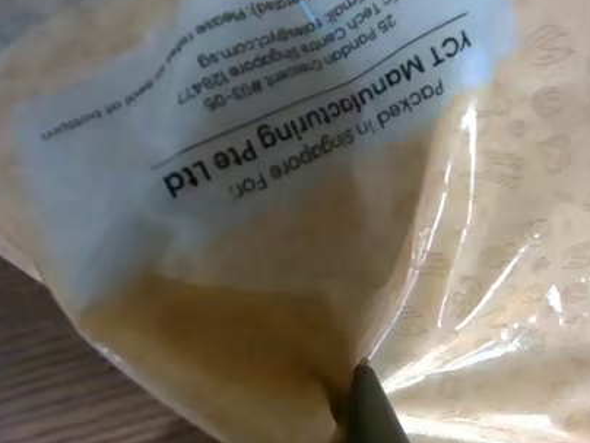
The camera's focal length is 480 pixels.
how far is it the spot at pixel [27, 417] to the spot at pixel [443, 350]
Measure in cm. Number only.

9.1

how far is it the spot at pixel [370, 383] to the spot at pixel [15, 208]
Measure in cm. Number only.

7.4

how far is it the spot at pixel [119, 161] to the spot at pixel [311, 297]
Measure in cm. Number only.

4.4

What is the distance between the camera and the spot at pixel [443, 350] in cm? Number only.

8.9

